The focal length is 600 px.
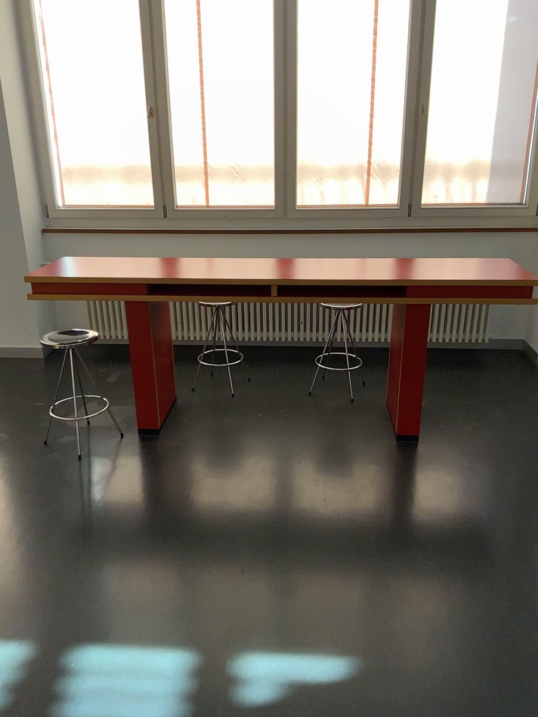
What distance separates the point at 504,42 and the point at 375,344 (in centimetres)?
222

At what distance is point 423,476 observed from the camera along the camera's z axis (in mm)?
2863

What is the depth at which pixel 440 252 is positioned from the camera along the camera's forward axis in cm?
424

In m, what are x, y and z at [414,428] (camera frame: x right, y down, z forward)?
(0.78, 0.42, 3.19)

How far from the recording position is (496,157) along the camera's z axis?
13.8ft

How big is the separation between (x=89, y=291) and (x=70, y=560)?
4.26 ft

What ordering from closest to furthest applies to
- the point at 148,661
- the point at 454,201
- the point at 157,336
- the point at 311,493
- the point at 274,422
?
the point at 148,661
the point at 311,493
the point at 157,336
the point at 274,422
the point at 454,201

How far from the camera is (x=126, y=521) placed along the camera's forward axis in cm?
255

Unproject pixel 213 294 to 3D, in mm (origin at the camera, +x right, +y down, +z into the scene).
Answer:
(-272, -281, 2967)

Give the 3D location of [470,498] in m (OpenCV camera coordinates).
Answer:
(0.91, 0.66, 2.68)

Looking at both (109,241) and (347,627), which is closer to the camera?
(347,627)

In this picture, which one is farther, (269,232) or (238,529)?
(269,232)

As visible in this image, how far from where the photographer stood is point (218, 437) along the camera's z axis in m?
3.26

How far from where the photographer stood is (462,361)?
4.28 metres

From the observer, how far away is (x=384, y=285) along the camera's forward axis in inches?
114

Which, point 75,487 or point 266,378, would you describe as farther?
point 266,378

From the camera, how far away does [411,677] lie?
1809mm

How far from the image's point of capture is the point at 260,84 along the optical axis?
411 cm

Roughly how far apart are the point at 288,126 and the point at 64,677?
350cm

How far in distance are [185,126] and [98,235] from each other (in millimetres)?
1014

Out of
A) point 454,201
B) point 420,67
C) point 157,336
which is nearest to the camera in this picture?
point 157,336

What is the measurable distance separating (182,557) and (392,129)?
3.24 metres

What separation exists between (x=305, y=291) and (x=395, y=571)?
1.33m
